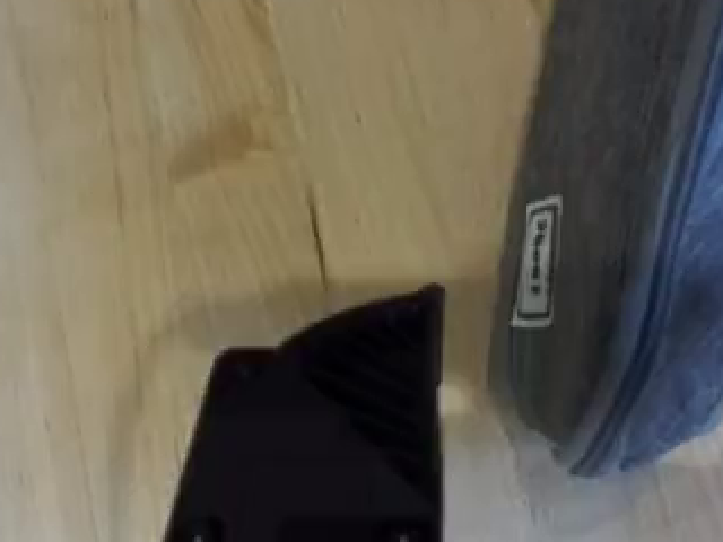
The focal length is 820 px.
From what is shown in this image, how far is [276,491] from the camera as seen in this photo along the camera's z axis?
112 mm

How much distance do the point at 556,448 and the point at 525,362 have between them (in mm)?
26

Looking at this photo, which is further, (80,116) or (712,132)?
(80,116)

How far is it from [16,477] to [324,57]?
177 mm

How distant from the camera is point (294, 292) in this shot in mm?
283

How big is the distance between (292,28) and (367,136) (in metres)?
0.048

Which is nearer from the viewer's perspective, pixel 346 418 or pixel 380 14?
pixel 346 418

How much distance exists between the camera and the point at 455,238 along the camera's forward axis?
0.910 ft

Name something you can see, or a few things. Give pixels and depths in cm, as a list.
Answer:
- pouch [681, 152]: 18.7 cm

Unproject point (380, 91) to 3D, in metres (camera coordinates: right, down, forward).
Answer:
(0.007, -0.063, 0.288)

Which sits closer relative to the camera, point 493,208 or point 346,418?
point 346,418

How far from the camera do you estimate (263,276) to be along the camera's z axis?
0.938ft

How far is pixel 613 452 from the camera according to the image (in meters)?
0.211

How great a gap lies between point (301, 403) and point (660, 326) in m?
0.112

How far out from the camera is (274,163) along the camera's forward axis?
291 millimetres

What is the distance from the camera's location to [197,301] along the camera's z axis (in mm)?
288

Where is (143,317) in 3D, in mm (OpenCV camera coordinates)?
(-74, 16, 291)

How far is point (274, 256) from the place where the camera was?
0.939 ft
